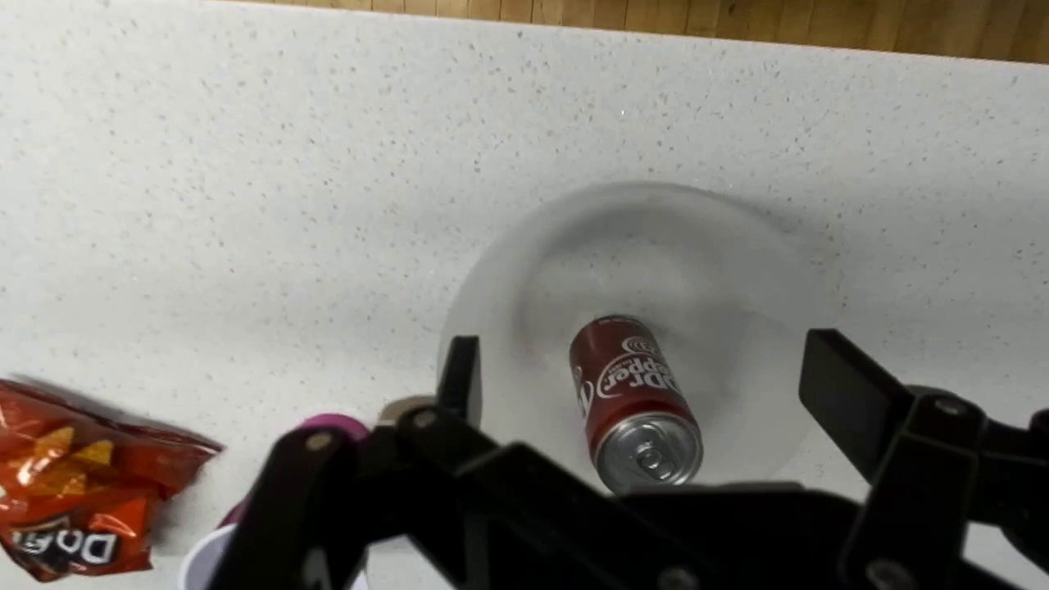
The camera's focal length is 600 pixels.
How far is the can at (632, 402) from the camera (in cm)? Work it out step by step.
True span ≈ 5.0 cm
Opposite edges: (583, 413), (681, 392)
Apparent span = sqrt((681 - 583)^2 + (413 - 392)^2) = 100 px
Depth = focal length * true span / apparent span = 600 * 5.0 / 100 = 30.0 cm
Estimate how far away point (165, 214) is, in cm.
34.5
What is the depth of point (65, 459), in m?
0.339
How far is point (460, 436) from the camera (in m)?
0.111
